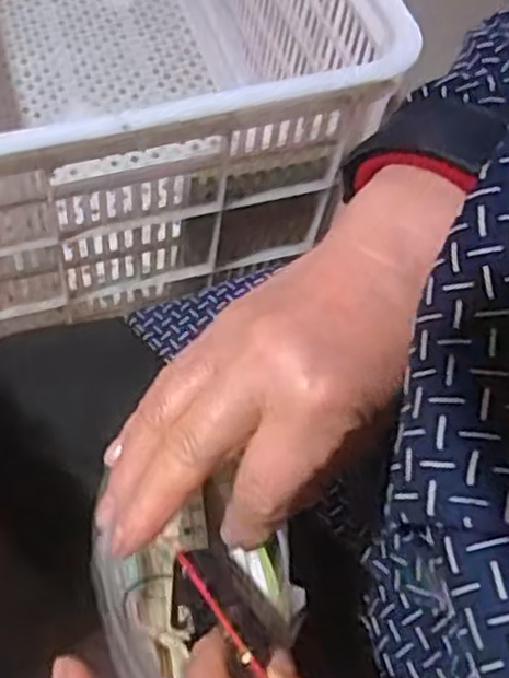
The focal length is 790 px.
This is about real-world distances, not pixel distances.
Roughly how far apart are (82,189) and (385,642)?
0.33 metres

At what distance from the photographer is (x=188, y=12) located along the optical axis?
94.9 centimetres

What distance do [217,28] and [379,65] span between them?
1.455ft

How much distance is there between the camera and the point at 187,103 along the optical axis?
0.50 m

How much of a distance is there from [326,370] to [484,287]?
0.198ft

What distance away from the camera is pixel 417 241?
1.014 feet

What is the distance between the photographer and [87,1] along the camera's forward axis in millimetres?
949

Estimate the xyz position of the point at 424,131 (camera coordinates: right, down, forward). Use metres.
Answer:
(0.068, -0.087, 0.329)

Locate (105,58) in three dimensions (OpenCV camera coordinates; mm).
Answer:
(-179, -343, 907)

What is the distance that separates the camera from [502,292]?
0.754 ft

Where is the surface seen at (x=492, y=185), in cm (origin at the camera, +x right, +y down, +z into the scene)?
(6.6, -4.5, 23.3)

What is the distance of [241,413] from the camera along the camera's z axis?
28.1cm

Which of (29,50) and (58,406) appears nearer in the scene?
(58,406)

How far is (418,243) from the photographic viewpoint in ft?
1.01

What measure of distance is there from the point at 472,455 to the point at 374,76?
36.9 centimetres

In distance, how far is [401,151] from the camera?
1.082 ft

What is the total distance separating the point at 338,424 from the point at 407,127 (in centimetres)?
13.5

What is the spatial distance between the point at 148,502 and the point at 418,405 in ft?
0.35

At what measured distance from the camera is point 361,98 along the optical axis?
54.4cm
